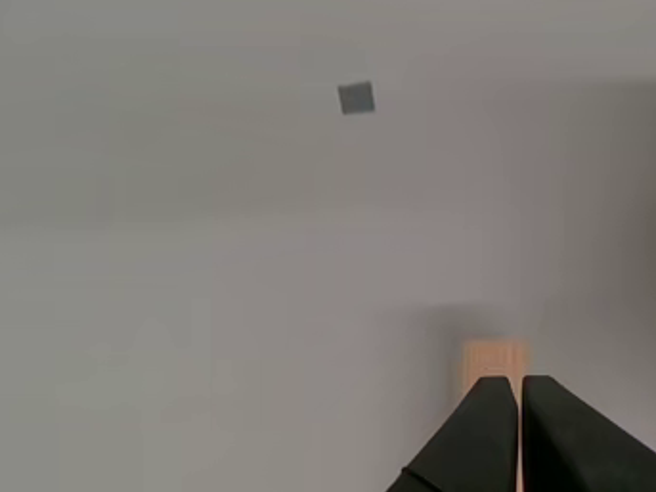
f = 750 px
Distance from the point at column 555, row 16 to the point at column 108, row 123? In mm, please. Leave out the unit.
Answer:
324
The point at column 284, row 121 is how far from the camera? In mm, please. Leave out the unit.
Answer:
527
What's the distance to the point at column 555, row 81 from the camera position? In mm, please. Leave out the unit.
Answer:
529
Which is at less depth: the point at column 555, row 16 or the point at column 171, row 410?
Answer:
point at column 171, row 410
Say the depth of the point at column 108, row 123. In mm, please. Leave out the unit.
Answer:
533
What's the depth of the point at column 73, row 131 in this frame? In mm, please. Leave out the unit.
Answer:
531
